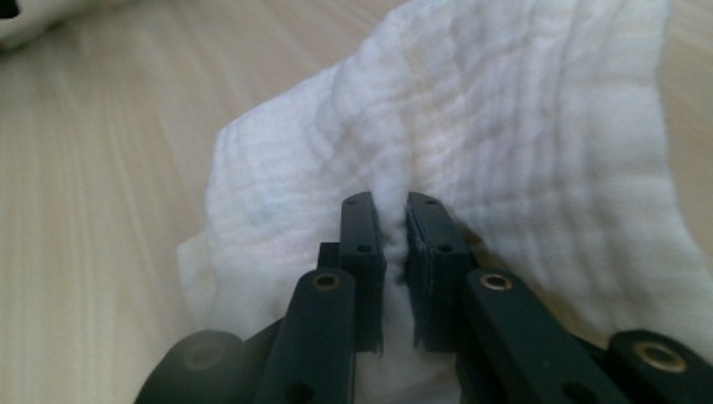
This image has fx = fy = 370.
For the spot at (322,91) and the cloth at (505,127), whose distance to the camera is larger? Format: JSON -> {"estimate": "spot at (322,91)"}
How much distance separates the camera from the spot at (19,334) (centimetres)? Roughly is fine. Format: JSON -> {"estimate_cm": 14}
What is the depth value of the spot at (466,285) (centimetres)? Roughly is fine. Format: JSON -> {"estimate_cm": 7}
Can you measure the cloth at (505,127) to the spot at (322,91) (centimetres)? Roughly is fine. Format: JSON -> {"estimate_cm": 8}
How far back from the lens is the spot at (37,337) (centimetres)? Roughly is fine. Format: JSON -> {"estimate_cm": 14}
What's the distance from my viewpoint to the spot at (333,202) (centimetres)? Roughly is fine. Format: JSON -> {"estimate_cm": 12}
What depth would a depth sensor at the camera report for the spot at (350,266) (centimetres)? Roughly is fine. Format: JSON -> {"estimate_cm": 8}
